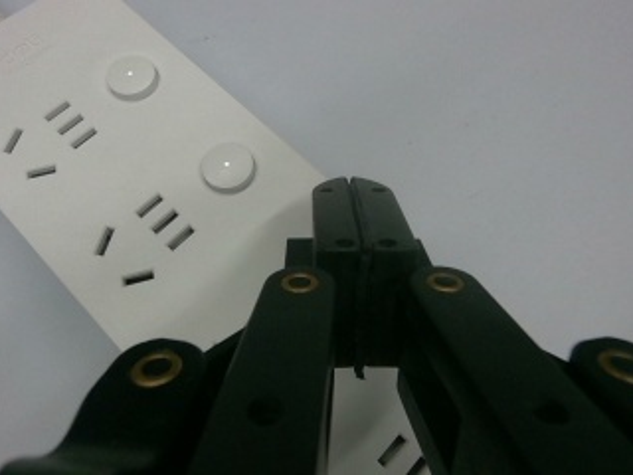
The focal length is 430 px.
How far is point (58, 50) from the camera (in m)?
0.130
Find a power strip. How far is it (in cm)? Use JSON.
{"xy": [97, 187], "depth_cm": 11.6}
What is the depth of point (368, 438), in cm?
9.7
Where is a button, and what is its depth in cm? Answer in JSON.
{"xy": [228, 167], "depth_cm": 11.6}
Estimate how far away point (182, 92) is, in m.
0.126
